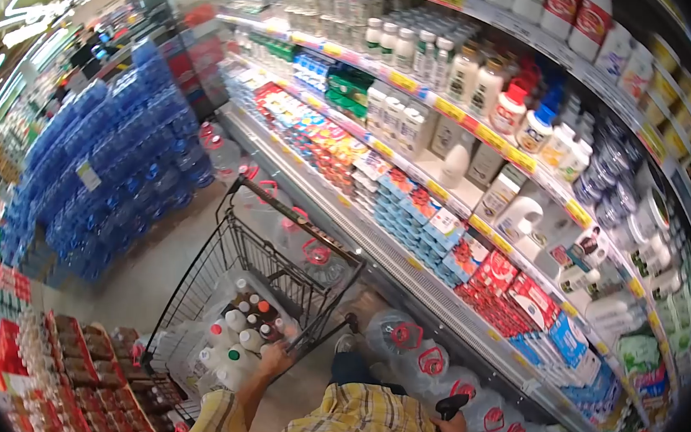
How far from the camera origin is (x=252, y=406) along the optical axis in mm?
404

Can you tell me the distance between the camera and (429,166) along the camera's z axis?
877 mm

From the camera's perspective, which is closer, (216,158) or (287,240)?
(287,240)

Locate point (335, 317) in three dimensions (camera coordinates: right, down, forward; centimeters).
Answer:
(-5.1, 56.9, 136.3)

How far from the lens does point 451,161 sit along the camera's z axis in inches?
30.14

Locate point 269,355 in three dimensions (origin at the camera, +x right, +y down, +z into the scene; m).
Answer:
(-0.197, 0.373, 0.592)

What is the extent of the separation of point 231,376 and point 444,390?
0.857 m

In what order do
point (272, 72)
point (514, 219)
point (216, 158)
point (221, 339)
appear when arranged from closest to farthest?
point (514, 219) → point (221, 339) → point (272, 72) → point (216, 158)

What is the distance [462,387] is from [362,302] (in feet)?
2.368

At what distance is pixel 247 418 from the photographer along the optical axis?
376 mm

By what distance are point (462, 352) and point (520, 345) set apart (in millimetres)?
309

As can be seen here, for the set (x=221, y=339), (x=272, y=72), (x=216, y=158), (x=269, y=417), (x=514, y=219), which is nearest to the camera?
(x=514, y=219)

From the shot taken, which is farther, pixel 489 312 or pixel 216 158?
pixel 216 158

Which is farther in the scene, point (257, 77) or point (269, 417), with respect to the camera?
point (257, 77)

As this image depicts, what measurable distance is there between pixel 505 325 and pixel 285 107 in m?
1.436

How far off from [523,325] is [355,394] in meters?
0.692

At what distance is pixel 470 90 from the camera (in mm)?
533

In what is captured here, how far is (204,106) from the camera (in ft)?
5.717

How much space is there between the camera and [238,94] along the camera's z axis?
1.412m

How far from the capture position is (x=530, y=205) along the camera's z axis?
1.903 ft

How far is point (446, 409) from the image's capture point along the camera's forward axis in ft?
1.512

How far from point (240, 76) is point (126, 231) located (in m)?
1.411

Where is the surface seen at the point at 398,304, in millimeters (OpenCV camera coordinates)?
(264, 443, 1222)
